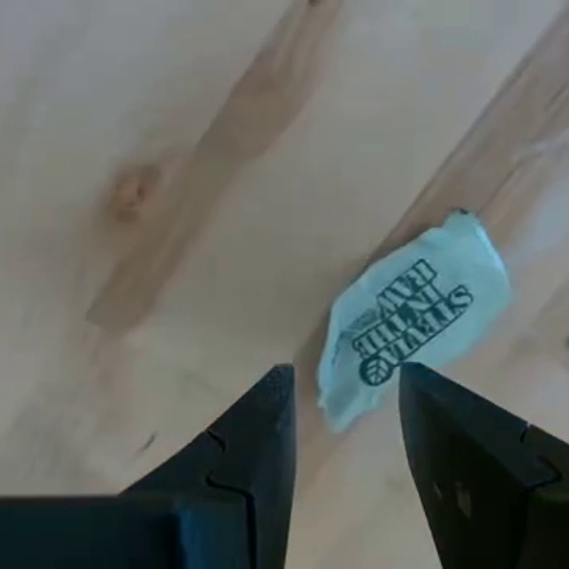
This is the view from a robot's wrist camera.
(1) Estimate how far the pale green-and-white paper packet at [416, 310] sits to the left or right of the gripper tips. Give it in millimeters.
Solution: Right: 18 millimeters
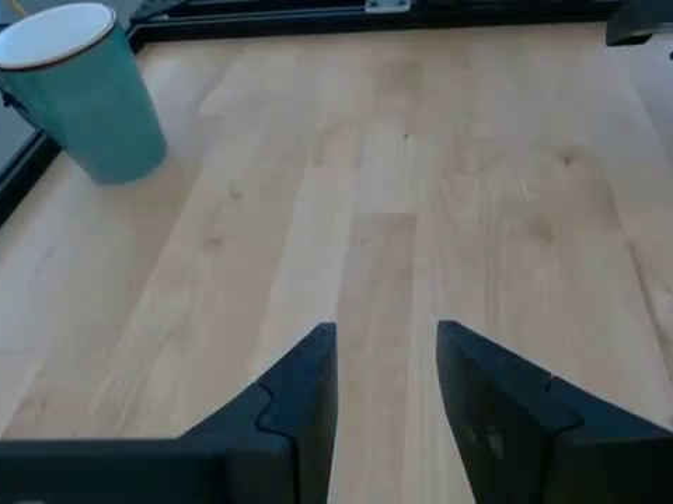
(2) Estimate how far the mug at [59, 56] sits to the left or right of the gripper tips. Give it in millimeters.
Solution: Left: 199 millimeters
